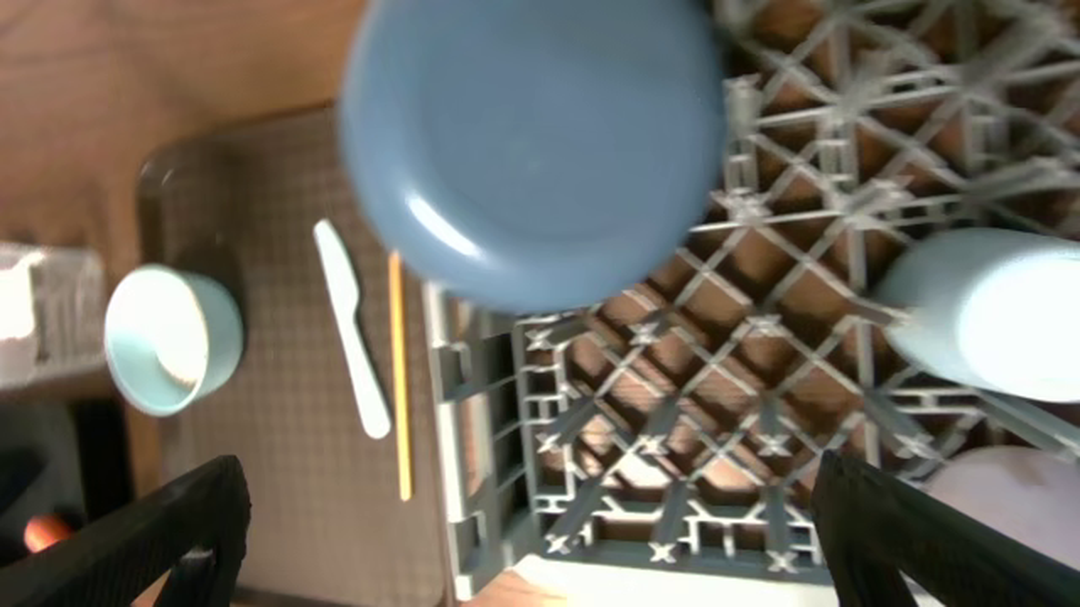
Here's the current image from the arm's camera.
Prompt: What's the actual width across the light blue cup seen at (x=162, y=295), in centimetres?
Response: It measures about 12.0 cm.

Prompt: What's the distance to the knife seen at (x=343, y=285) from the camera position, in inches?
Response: Roughly 16.5 in.

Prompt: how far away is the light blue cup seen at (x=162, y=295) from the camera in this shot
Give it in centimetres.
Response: Close to 45.9 cm.

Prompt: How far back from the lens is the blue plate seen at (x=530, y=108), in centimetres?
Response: It's 23.7 cm away.

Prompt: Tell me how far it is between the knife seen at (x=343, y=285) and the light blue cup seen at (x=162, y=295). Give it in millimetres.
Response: That's roughly 173 mm.

